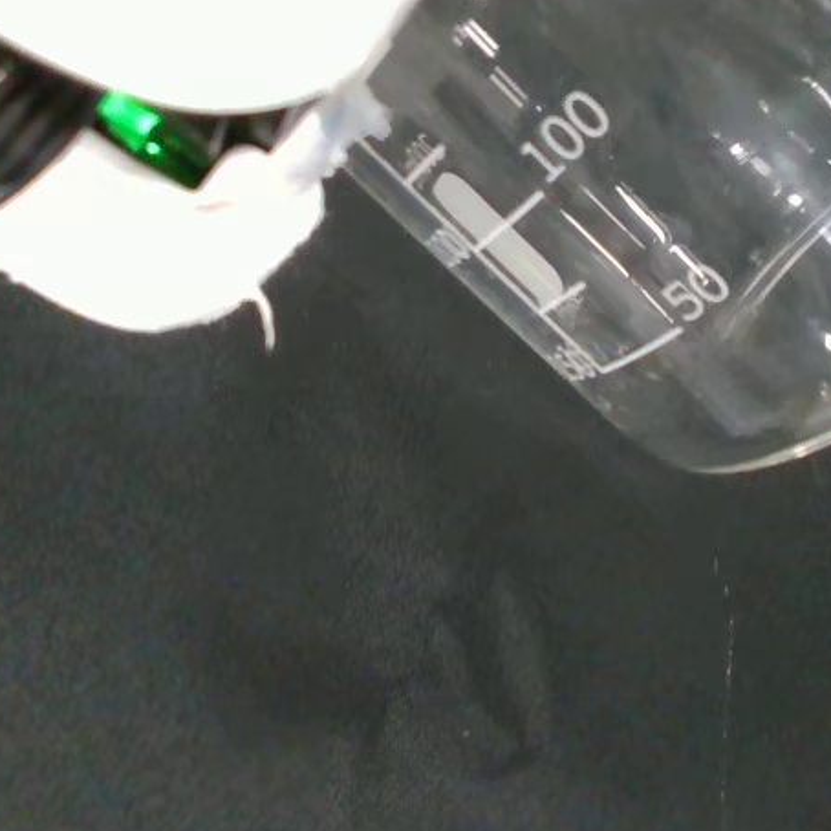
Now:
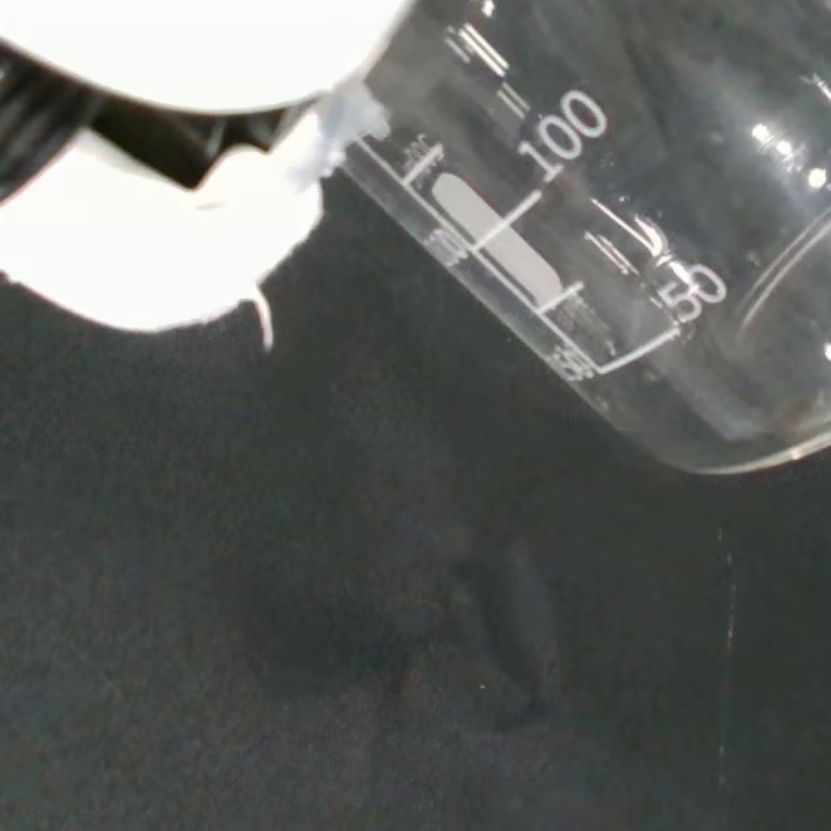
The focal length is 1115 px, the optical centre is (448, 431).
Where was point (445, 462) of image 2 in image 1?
[423, 493]
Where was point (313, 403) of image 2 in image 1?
[282, 433]
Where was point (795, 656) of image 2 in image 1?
[797, 692]
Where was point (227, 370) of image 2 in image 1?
[190, 399]
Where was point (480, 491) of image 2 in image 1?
[461, 523]
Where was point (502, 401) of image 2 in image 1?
[482, 428]
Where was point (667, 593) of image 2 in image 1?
[660, 629]
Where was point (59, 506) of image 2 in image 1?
[10, 547]
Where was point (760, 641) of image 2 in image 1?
[760, 678]
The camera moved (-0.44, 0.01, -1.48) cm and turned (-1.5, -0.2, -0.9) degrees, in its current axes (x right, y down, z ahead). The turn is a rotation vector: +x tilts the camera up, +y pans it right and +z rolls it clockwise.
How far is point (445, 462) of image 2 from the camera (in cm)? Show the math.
Match in image 1: (423, 493)
Lens distortion: small
Corrected for the turn = (423, 493) rotated by (1.5, 0.2, 0.9) degrees = (426, 463)
Shift in x = 426 - 445 = -19 px
Pixels from centre = 426 - 448 = -22 px
Depth = (focal length * move right - pixels from centre * move ahead) / shift = (1115 * (-0.44) - (-22) * (-1.48)) / (-19) = (-490.6 - 32.56) / (-19) = -523.16 / (-19) = 27.5 cm
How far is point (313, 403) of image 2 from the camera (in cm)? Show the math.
Match in image 1: (282, 433)
Lens distortion: small
Corrected for the turn = (282, 433) rotated by (1.5, 0.2, 0.9) degrees = (286, 401)
Shift in x = 286 - 313 = -27 px
Pixels from centre = 286 - 448 = -162 px
Depth = (focal length * move right - pixels from centre * move ahead) / shift = (1115 * (-0.44) - (-162) * (-1.48)) / (-27) = (-490.6 - 239.76) / (-27) = -730.36 / (-27) = 27.1 cm
